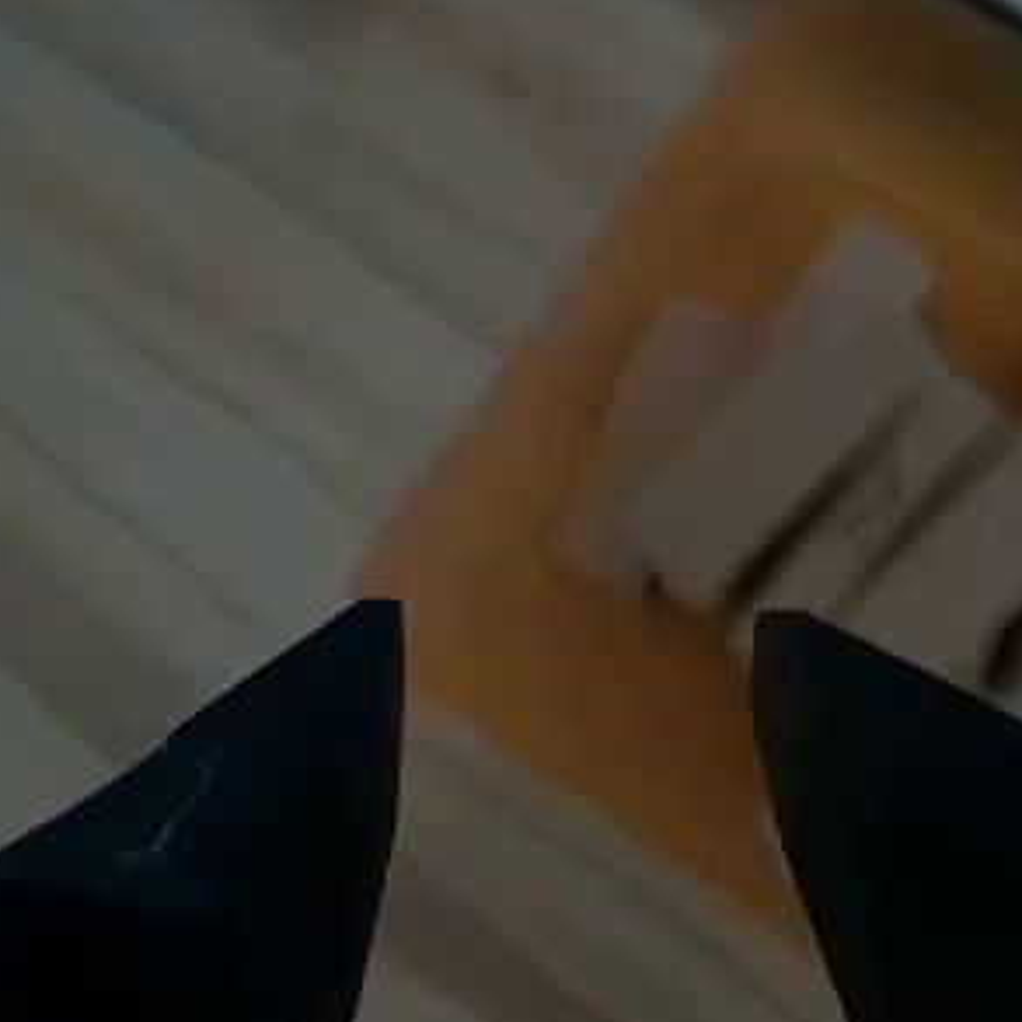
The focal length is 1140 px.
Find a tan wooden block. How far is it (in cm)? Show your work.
Location: (695, 354)
Endpoints: (584, 574), (715, 308)
Span in the image = √((715 − 584)² + (574 − 308)²) = 297 px
Actual span ≈ 7.4 cm
Depth = focal length × actual span ÷ span in the image = 1140 × 7.4 ÷ 297 = 28.4 cm
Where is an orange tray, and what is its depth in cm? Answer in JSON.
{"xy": [887, 113], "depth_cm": 28.9}
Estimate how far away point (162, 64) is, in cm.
33.0
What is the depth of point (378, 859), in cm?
9.4
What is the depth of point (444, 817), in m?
0.278
